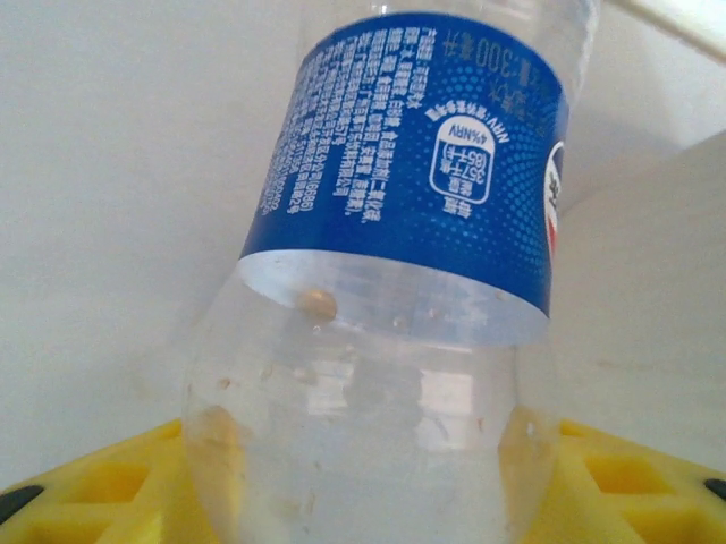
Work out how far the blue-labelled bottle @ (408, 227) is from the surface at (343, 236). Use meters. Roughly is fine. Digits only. 0.01
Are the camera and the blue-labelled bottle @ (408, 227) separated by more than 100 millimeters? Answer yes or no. no
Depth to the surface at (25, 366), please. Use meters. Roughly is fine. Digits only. 0.12
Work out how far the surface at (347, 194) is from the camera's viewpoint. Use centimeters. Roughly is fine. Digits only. 8
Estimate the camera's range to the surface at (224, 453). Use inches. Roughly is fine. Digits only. 3
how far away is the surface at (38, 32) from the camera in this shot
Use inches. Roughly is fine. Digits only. 5
